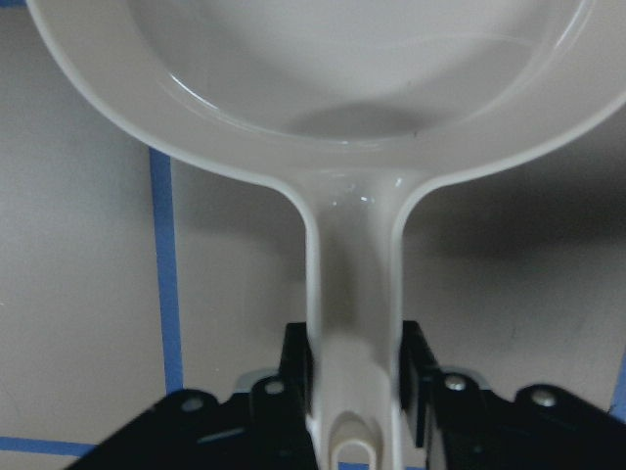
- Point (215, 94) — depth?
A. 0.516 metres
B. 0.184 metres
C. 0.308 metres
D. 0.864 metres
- B.
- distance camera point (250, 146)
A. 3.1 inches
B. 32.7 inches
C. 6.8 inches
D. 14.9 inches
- C.
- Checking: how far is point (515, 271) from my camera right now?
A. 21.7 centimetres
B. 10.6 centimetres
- A.
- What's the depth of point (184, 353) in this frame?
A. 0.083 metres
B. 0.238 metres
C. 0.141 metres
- B.
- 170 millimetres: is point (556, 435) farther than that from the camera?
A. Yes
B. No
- B.
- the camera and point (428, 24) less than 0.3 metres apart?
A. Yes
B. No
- A.
